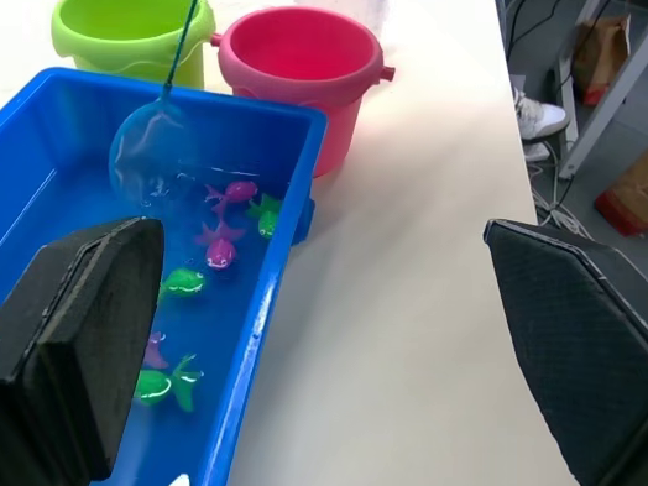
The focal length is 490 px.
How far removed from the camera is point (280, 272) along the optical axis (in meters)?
0.166

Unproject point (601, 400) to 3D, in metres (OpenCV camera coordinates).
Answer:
(0.037, 0.021, 0.066)

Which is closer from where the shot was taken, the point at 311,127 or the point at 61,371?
the point at 61,371

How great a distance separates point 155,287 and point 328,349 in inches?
6.39

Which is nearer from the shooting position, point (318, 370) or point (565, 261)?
point (565, 261)

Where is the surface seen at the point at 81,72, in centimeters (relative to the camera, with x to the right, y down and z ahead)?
(-14.5, -10.1, 28.2)

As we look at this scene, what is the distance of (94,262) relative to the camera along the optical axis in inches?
2.55

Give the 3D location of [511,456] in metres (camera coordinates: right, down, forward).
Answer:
(0.069, 0.079, 0.179)

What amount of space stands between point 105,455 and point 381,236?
0.845ft

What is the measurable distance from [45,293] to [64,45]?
0.293m

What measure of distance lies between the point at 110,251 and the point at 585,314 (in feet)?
0.221

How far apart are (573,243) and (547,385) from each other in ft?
0.076

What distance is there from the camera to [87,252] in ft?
0.218

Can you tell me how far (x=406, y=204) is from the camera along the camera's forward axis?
33.6 centimetres

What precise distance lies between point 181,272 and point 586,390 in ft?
0.683

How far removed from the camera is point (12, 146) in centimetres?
25.7

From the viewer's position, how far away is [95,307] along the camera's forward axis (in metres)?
0.060

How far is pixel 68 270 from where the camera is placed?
6.3 centimetres

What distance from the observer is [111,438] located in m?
0.067

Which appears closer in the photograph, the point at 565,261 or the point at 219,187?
the point at 565,261

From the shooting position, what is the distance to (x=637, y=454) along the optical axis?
0.201 ft

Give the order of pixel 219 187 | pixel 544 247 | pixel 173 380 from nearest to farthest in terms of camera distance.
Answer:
pixel 544 247, pixel 173 380, pixel 219 187

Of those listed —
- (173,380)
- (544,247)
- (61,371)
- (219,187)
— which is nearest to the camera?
(61,371)
